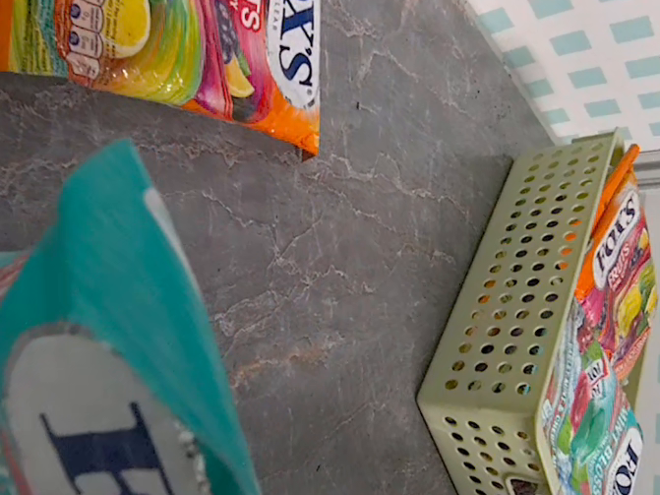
Is point (325, 53) further away from the camera than point (586, 464)?
No
please estimate depth for point (47, 143)
224 millimeters
i need the depth for point (107, 35)
225 millimeters
Guess how far point (426, 91) is from the lens.
469 millimeters
